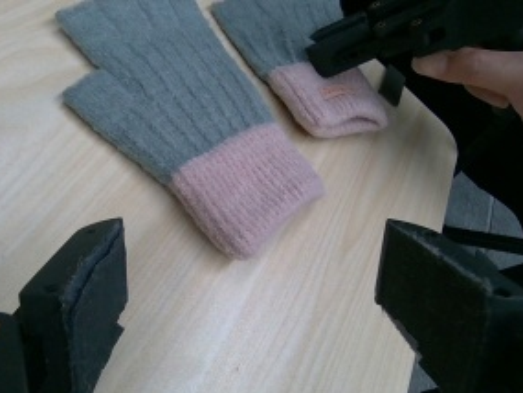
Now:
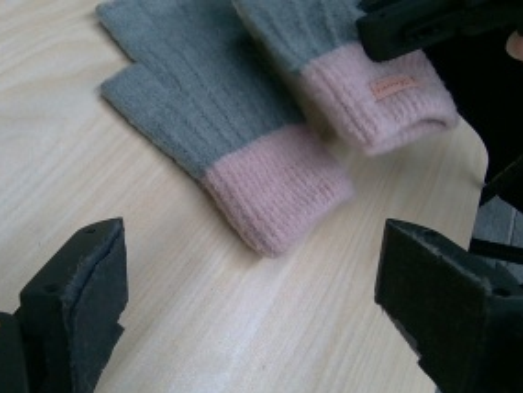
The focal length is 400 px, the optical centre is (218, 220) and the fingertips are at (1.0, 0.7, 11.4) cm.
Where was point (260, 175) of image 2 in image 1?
[227, 178]
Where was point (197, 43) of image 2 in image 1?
[161, 46]
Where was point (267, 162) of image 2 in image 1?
[234, 164]
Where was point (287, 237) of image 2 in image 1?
[255, 239]
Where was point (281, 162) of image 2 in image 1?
[249, 163]
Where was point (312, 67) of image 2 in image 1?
[277, 71]
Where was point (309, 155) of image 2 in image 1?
[276, 155]
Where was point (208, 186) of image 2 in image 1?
[175, 191]
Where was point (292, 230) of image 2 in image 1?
[261, 231]
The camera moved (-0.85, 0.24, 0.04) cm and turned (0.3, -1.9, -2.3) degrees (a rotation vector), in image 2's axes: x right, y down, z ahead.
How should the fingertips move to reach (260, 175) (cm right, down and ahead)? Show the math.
Match in image 1: (227, 178)
Lens distortion: small
Without the rotation = (227, 178) rotated by (-0.3, 1.9, 2.3) degrees = (242, 181)
Shift in x = 242 − 260 = -18 px
Pixels from centre = 242 − 218 = 24 px
Depth = (focal length × move right − pixels from centre × move ahead) / shift = (400 × (-0.85) − 24 × 0.04) / (-18) = (-340 − 0.96) / (-18) = -340.96 / (-18) = 18.9 cm
Right of the camera = (x − centre x) × depth / focal length = (260 − 218) × 18.9 / 400 = 2.0 cm
Down from the camera = (y − centre y) × depth / focal length = (175 − 220) × 18.9 / 400 = -2.1 cm
From the fingertips = (right, down, depth) − fingertips = (2.0, -2.1, 18.9) − (1.0, 0.7, 11.4) = (1.0, -2.8, 7.5) cm
Between the fingers? no
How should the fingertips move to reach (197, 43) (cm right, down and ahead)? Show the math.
Match in image 1: (161, 46)
Lens distortion: small
Without the rotation = (161, 46) rotated by (-0.3, 1.9, 2.3) degrees = (182, 47)
Shift in x = 182 − 197 = -15 px
Pixels from centre = 182 − 218 = -36 px
Depth = (focal length × move right − pixels from centre × move ahead) / shift = (400 × (-0.85) − (-36) × 0.04) / (-15) = (-340 − (-1.44)) / (-15) = -338.56 / (-15) = 22.6 cm
Right of the camera = (x − centre x) × depth / focal length = (197 − 218) × 22.6 / 400 = -1.2 cm
Down from the camera = (y − centre y) × depth / focal length = (43 − 220) × 22.6 / 400 = -10.0 cm
From the fingertips = (right, down, depth) − fingertips = (-1.2, -10.0, 22.6) − (1.0, 0.7, 11.4) = (-2.2, -10.7, 11.2) cm
Between the fingers? no
